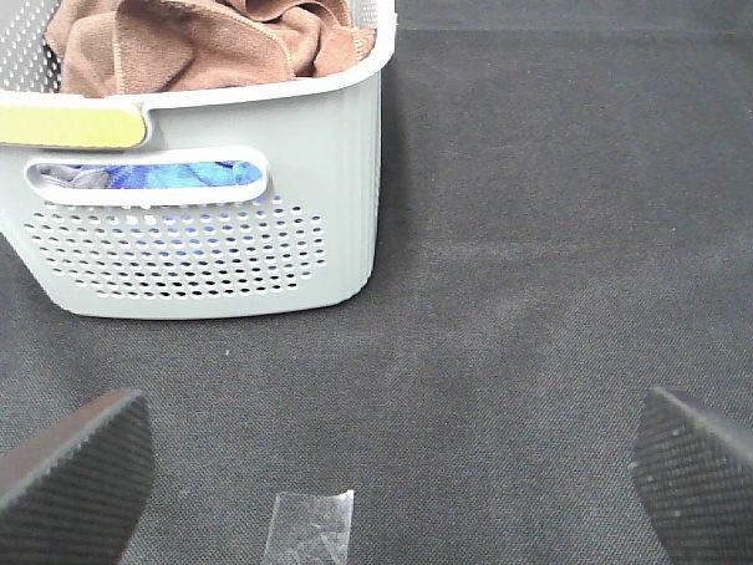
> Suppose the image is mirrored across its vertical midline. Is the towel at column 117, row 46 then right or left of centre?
Right.
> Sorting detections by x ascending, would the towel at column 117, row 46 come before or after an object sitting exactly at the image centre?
Before.
